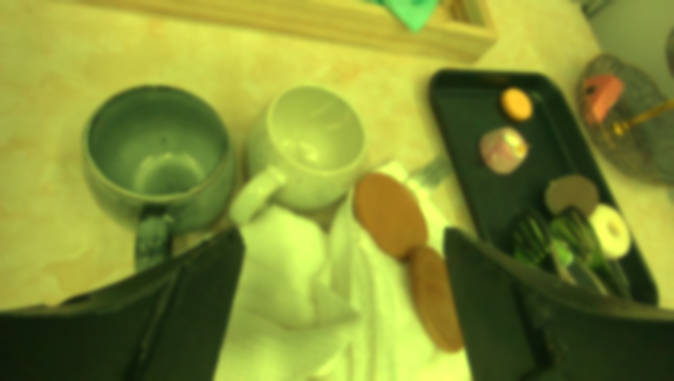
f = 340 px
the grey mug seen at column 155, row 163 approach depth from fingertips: 0.11 m
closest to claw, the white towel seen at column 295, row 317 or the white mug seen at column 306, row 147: the white towel
